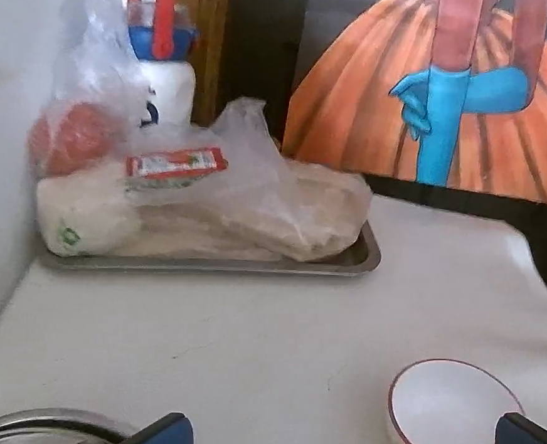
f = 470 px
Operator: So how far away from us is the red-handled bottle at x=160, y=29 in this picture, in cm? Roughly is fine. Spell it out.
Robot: Thirty-nine centimetres.
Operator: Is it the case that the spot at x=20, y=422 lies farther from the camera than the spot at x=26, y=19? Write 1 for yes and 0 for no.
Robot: 0
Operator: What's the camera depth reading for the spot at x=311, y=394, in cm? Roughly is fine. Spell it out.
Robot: Twenty-eight centimetres.
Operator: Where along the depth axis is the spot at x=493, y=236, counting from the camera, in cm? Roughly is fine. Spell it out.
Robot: Fifty centimetres.
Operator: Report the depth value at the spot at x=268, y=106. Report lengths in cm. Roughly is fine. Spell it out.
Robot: Seventy-six centimetres.
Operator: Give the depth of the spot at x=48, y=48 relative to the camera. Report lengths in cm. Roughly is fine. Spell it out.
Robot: Thirty-six centimetres.
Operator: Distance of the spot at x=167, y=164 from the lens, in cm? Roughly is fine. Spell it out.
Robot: Thirty-eight centimetres.
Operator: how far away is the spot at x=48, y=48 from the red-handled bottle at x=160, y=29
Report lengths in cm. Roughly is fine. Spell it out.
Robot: Ten centimetres.
